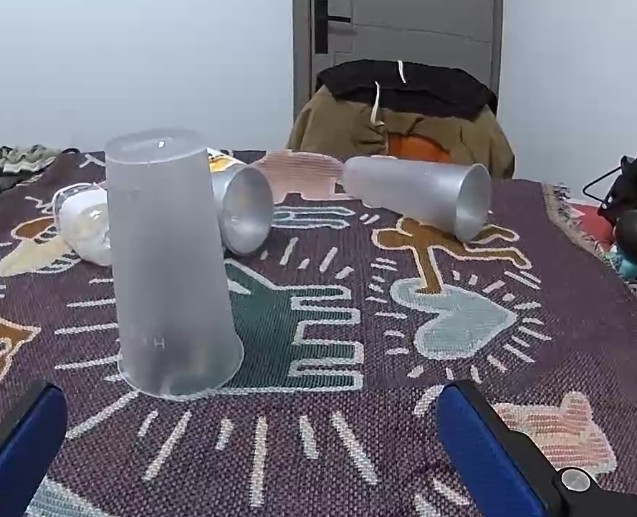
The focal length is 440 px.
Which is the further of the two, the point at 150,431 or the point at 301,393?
the point at 301,393

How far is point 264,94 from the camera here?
1779 mm

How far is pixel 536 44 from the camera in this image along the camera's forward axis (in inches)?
52.54

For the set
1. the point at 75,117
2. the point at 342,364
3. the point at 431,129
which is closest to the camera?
the point at 342,364

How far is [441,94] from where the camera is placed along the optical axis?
1.095m

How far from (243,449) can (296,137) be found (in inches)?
41.97

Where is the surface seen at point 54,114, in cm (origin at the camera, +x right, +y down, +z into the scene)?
(-124.8, -71.1, 177.5)

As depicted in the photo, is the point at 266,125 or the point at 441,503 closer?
the point at 441,503

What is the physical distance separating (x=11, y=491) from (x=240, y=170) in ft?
1.179

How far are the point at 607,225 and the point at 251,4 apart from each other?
158.3 cm

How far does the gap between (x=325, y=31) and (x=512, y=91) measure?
801mm

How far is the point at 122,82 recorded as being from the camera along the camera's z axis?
172.9cm

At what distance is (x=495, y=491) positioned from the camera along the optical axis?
0.258 ft

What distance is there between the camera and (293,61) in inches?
67.20

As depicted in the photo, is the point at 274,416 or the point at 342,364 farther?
the point at 342,364

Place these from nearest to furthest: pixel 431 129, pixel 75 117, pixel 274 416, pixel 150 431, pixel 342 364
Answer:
pixel 150 431 → pixel 274 416 → pixel 342 364 → pixel 431 129 → pixel 75 117

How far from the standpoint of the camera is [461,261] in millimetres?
441

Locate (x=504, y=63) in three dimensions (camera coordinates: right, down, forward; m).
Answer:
(0.819, -0.813, 1.634)

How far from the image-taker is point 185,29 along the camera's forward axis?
5.360 feet

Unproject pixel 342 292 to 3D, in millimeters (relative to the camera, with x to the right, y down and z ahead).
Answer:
(20, 29, 378)

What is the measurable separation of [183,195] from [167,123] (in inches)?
71.05

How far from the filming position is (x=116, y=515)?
17.4 cm

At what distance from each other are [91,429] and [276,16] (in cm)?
178.0
